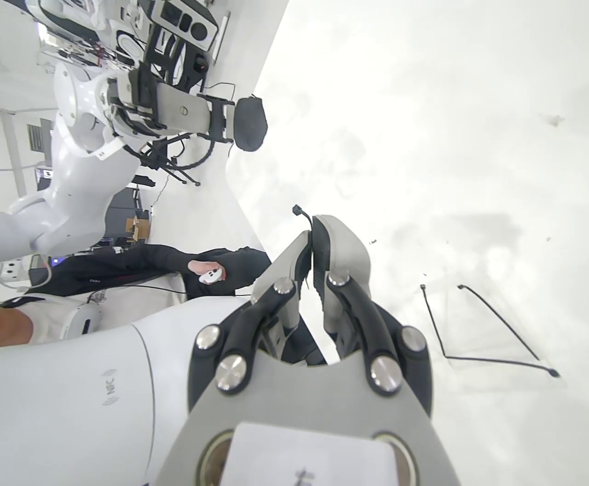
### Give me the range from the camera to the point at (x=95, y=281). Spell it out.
seventy-three centimetres

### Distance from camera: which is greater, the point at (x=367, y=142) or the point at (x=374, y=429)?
the point at (x=367, y=142)

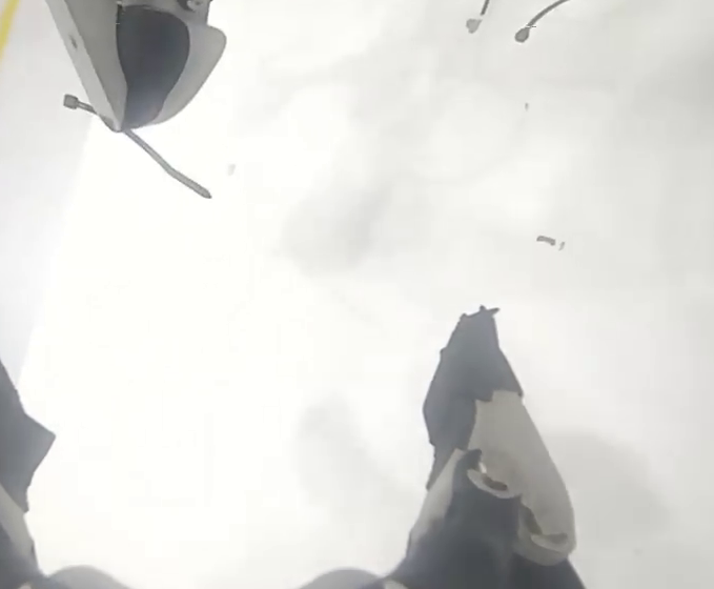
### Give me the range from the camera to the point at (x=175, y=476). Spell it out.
thirty centimetres

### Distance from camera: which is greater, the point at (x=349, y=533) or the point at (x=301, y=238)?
the point at (x=301, y=238)

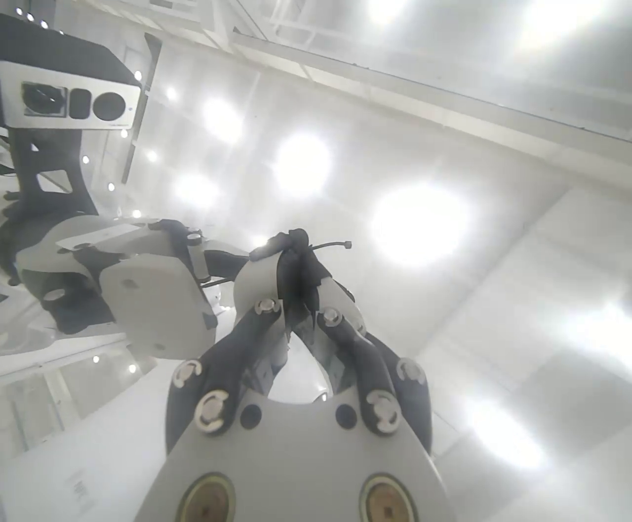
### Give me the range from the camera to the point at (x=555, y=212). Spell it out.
three hundred seventy-one centimetres

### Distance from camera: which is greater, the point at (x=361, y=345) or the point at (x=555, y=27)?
the point at (x=555, y=27)

